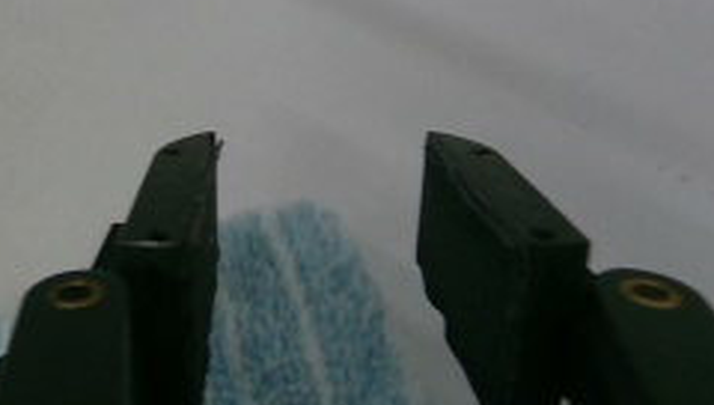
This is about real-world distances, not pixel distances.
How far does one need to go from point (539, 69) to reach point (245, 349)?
9.5 centimetres

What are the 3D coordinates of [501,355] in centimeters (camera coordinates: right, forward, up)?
(1.6, 7.8, -1.7)

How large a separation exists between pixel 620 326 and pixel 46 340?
55 millimetres

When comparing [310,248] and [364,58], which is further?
[364,58]

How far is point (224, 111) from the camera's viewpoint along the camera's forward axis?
0.515ft

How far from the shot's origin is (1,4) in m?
0.173

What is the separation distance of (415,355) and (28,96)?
116 millimetres

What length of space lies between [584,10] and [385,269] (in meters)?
0.085

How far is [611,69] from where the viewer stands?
161 millimetres

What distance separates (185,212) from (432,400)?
0.074 m

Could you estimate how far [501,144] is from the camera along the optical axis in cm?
15.3

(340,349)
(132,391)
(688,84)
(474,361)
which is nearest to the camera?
(132,391)

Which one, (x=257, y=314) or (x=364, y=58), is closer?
(x=257, y=314)

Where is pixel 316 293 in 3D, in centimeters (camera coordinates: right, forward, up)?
(-0.9, 13.9, -1.9)

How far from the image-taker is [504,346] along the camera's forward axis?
78 millimetres

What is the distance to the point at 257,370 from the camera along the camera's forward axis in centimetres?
13.2

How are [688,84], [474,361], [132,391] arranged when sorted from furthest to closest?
[688,84]
[474,361]
[132,391]

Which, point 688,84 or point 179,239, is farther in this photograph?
point 688,84

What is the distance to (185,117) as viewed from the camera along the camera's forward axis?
15.6 cm

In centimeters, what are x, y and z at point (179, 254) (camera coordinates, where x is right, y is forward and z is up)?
(-2.0, 7.1, -0.6)

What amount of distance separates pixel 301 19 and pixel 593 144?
77 millimetres

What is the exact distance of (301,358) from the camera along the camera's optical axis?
0.134 m

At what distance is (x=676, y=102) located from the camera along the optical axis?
0.516 feet
